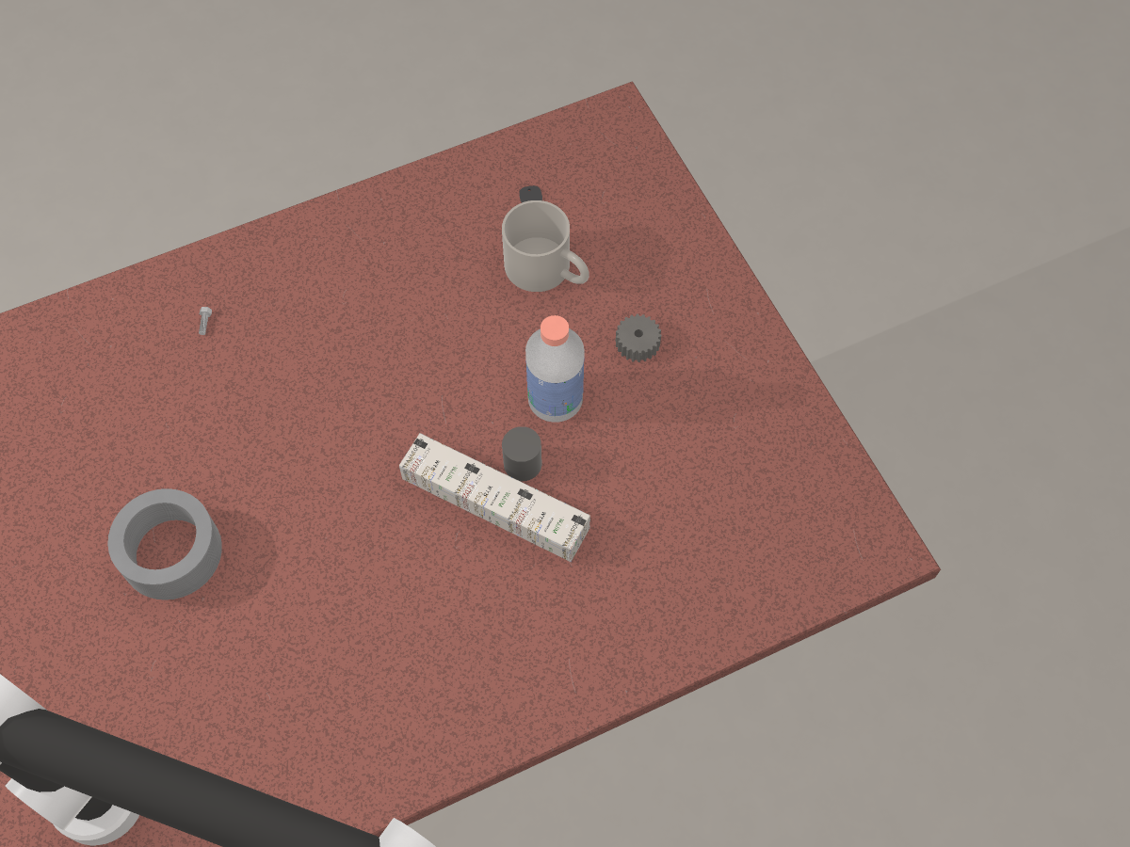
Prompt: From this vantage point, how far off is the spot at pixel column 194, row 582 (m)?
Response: 1.43 metres

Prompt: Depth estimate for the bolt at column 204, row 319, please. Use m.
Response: 1.59 metres

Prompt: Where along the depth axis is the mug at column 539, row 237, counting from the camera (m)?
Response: 1.65 metres

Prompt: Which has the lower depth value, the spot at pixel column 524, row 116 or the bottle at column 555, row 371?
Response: the bottle at column 555, row 371

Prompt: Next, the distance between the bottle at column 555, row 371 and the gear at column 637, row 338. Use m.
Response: 0.16 metres

